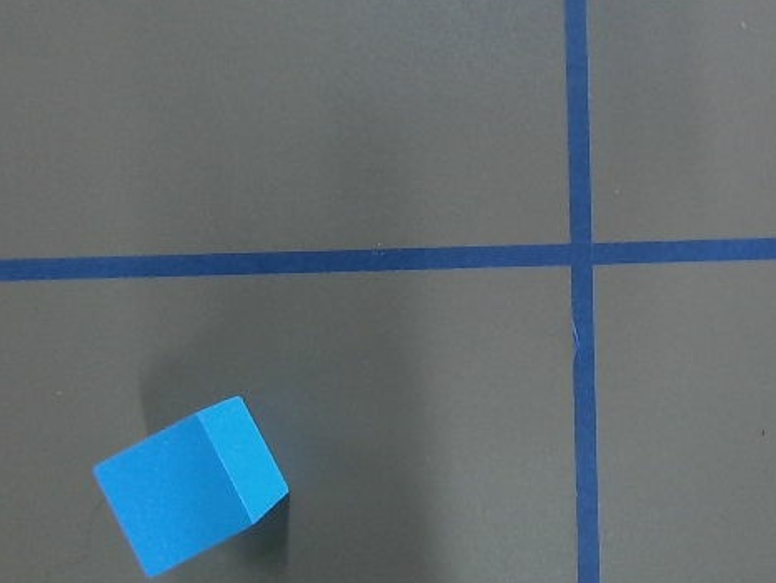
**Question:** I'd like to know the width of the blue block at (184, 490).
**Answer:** Measured across, the blue block at (184, 490) comes to 6.7 centimetres.

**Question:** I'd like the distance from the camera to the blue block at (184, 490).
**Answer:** The distance from the camera to the blue block at (184, 490) is 30.2 centimetres.

